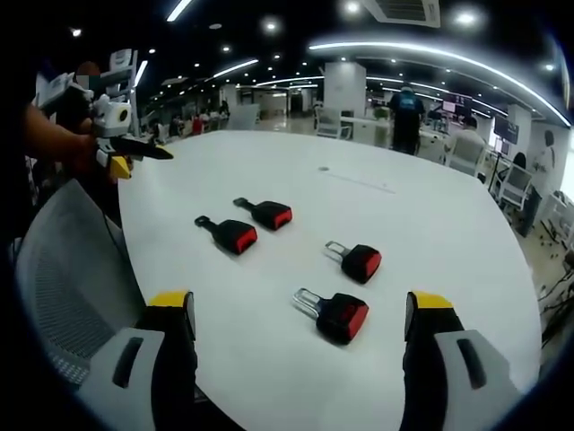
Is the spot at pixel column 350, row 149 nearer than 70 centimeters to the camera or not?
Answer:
Nope
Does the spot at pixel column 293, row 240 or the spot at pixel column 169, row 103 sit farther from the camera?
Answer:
The spot at pixel column 169, row 103 is farther.
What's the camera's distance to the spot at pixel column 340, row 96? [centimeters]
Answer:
The depth is 466.6 centimeters.
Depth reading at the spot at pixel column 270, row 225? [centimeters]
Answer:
It's roughly 34.7 centimeters from the lens.
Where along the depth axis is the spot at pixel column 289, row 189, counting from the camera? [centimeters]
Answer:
Roughly 49.9 centimeters.
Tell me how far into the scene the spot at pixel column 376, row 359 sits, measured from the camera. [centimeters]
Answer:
14.3 centimeters or so.
